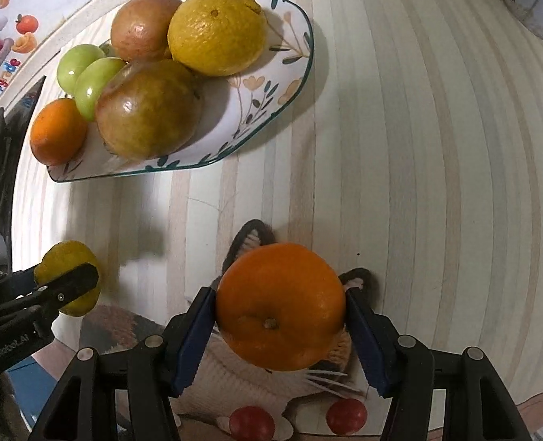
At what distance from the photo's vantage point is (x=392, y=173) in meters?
0.133

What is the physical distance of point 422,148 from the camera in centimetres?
12.9

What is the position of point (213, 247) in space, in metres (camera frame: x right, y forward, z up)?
(-0.036, 0.153, -0.017)

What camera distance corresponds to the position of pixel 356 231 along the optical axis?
0.136 metres

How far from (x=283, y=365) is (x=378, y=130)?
138 millimetres

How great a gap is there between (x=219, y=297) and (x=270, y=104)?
10.5cm

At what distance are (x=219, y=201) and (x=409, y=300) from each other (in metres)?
0.131

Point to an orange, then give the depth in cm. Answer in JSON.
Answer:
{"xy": [280, 305], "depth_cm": 8.9}

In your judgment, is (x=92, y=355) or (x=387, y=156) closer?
(x=92, y=355)

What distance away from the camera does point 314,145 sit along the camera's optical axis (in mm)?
144

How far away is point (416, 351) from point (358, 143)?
117 mm

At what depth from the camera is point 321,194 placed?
141 mm

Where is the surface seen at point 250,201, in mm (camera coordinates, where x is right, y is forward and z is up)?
(-13, 150, 12)

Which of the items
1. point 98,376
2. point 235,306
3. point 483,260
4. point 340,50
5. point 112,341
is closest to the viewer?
point 98,376

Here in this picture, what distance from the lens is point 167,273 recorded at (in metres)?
0.160

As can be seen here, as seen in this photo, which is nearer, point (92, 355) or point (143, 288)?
point (92, 355)

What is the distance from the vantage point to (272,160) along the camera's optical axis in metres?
0.149

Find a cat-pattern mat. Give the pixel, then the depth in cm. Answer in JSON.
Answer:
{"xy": [244, 384], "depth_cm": 14.3}

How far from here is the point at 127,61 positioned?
13.5 centimetres

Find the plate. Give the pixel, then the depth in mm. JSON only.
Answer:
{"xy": [281, 86], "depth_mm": 132}
